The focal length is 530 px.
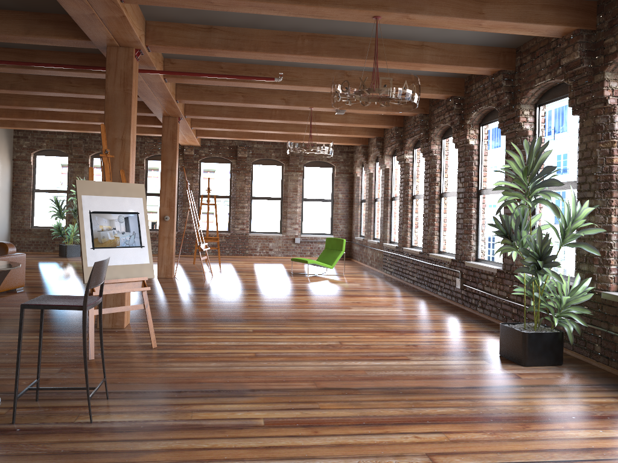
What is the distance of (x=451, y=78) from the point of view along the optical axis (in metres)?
7.89

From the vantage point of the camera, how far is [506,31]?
16.8 feet

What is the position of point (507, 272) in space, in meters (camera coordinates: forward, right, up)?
(6.58, 2.45, -0.81)

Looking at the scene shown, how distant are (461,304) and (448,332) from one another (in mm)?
1851

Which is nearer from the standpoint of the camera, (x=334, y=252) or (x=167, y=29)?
(x=167, y=29)

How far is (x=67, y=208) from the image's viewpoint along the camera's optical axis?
1463cm

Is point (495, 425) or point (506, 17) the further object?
point (506, 17)

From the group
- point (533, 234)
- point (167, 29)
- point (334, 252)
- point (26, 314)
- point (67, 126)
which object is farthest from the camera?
point (67, 126)

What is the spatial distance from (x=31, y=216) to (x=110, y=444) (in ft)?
43.5

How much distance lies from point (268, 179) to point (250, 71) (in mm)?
8058

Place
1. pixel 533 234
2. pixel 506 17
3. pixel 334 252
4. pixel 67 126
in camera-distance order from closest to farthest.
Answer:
1. pixel 506 17
2. pixel 533 234
3. pixel 334 252
4. pixel 67 126

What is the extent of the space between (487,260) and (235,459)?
548cm

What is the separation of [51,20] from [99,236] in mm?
2573

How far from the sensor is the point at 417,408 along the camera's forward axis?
368 cm

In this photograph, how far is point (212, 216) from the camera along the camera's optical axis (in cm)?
1523

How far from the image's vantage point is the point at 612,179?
16.0 ft

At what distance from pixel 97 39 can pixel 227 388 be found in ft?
12.7

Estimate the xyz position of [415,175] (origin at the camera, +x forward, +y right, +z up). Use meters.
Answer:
(10.66, 2.12, 0.62)

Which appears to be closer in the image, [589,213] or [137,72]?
[589,213]

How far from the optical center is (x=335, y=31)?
6.06m

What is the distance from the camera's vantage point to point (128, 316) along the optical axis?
6046 millimetres

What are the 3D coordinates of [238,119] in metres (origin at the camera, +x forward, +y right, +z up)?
(10.55, -1.39, 1.72)

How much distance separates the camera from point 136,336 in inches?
217
